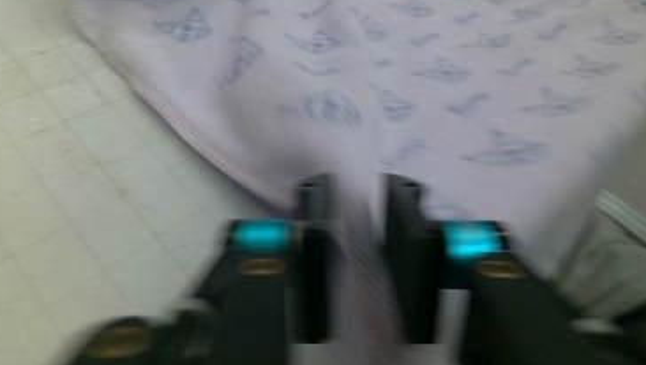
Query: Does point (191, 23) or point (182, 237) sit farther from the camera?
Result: point (191, 23)
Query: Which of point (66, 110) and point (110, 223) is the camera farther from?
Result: point (66, 110)
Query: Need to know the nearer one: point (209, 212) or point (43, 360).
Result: point (43, 360)
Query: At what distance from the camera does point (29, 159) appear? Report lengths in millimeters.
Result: 149
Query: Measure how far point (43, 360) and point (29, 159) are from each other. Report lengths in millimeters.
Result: 79
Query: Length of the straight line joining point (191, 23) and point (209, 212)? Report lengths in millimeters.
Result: 114
